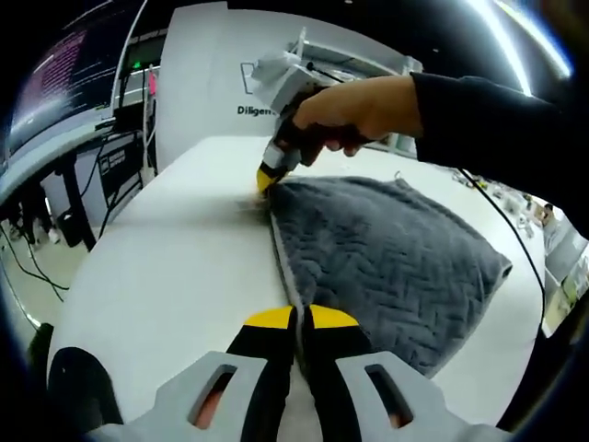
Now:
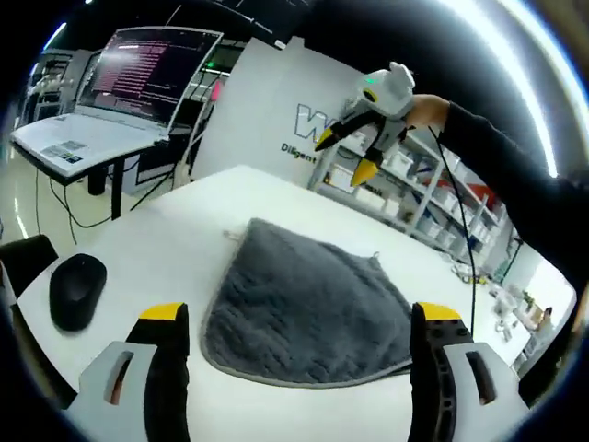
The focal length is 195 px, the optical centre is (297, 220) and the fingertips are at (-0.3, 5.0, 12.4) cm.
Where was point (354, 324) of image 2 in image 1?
[443, 254]
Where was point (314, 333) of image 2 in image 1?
[424, 285]
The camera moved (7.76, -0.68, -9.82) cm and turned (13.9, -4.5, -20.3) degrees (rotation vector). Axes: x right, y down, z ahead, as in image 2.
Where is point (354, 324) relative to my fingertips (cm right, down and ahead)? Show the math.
In image 1: (443, 254)
Lens distortion: too large to triangulate
Depth ≈ 25.5 cm
Right of the camera ≈ 8.5 cm
Down from the camera ≈ 15.6 cm
From the fingertips = (right, down, depth) − fingertips = (8.5, 15.6, 25.5) − (-0.3, 5.0, 12.4) = (8.8, 10.6, 13.1) cm
Between the fingers? no
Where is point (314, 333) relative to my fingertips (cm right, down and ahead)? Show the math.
In image 1: (424, 285)
Lens distortion: too large to triangulate
Depth ≈ 21.5 cm
Right of the camera ≈ 2.0 cm
Down from the camera ≈ 14.2 cm
From the fingertips = (right, down, depth) − fingertips = (2.0, 14.2, 21.5) − (-0.3, 5.0, 12.4) = (2.3, 9.2, 9.1) cm
Between the fingers? no
